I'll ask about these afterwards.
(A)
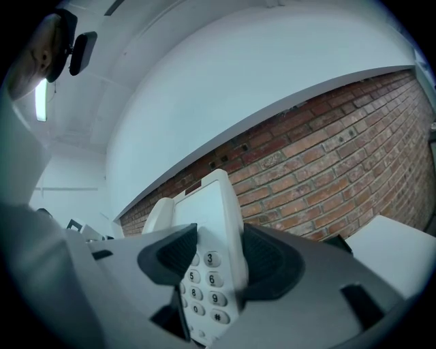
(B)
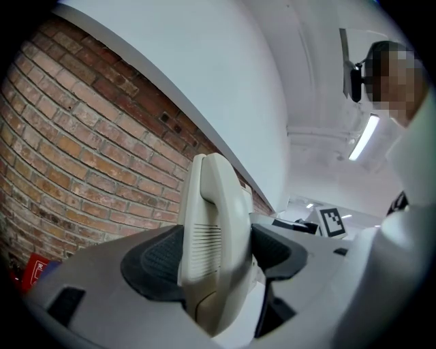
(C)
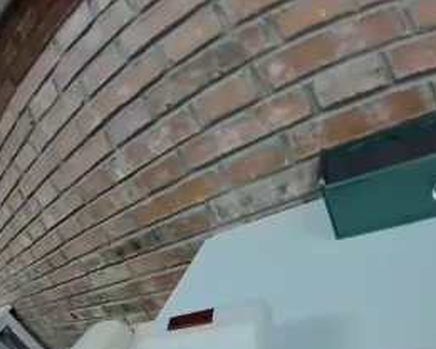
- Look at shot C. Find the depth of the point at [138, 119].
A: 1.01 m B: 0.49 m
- B: 0.49 m
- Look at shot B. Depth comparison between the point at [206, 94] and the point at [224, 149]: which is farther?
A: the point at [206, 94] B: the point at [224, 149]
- B: the point at [224, 149]
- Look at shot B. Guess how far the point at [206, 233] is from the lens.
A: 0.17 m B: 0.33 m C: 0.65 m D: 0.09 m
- D: 0.09 m
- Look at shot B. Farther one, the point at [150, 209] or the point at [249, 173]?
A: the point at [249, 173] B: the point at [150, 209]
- A: the point at [249, 173]
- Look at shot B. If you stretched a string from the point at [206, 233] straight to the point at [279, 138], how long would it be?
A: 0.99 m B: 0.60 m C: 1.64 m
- C: 1.64 m
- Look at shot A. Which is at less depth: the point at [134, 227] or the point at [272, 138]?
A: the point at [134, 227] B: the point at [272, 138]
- B: the point at [272, 138]
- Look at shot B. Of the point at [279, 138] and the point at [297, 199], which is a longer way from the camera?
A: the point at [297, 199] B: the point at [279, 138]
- A: the point at [297, 199]
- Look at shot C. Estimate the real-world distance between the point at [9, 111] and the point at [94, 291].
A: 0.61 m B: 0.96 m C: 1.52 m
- A: 0.61 m
